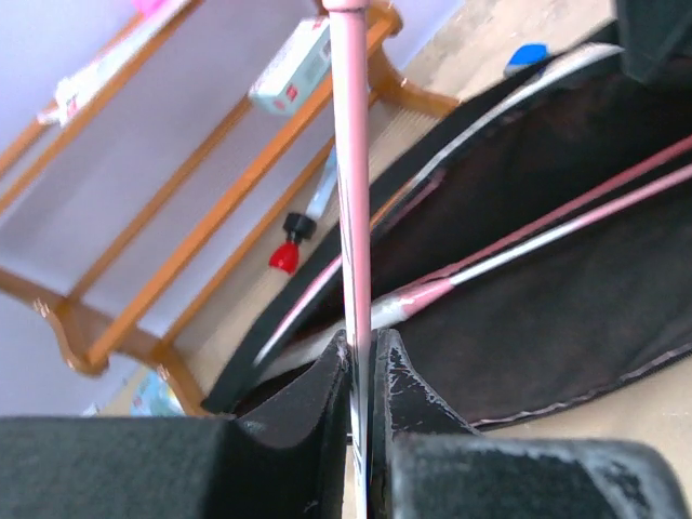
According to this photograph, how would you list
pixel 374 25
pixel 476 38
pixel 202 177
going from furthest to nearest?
1. pixel 476 38
2. pixel 202 177
3. pixel 374 25

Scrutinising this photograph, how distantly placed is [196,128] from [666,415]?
0.569 metres

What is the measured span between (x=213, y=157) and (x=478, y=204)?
42.3cm

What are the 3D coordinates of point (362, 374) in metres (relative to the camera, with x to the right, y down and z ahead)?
(0.005, 0.030, 0.122)

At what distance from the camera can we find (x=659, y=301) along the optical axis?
1.010 ft

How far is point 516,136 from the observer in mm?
239

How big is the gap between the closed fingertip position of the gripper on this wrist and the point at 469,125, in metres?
0.138

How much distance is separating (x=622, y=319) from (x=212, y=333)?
0.506m

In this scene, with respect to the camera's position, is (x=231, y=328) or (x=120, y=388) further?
(x=120, y=388)

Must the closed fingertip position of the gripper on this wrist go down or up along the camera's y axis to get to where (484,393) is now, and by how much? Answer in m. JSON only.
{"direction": "down", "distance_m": 0.072}

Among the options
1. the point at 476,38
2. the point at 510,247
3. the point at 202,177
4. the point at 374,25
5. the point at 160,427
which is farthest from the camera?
the point at 476,38

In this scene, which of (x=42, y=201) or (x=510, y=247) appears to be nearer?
(x=510, y=247)

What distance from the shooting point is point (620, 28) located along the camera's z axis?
0.209 m

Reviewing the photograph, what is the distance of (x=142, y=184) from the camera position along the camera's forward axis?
584 mm

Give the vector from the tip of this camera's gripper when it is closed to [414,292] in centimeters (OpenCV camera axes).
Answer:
(3.6, -0.5, 14.9)

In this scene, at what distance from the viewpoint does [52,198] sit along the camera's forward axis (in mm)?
546

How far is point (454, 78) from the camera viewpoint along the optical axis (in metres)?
0.644

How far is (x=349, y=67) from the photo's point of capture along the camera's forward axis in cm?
8.7

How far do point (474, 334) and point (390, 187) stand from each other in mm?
142

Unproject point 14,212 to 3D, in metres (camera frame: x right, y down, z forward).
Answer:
(-0.351, -0.050, 0.534)

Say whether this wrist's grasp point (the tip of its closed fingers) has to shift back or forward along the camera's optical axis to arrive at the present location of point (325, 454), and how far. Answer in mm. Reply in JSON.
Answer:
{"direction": "back", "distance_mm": 75}

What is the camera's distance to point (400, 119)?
0.656 m

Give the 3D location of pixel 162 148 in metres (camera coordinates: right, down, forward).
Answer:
(-0.216, -0.132, 0.579)

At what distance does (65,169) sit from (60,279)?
13.3cm

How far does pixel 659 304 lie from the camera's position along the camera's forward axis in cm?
30.8

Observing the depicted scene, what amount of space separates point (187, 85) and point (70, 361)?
0.322 metres
